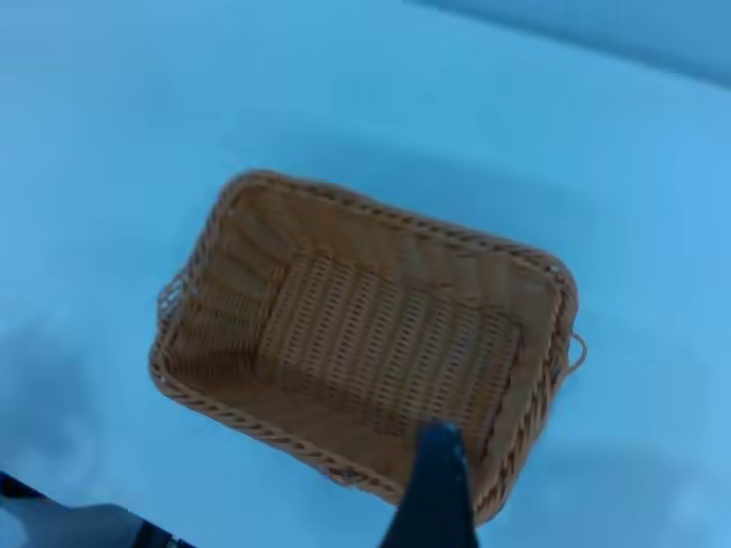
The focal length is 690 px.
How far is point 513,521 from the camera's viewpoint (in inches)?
20.53

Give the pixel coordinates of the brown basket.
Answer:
[377, 343]

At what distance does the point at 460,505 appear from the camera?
9.6cm
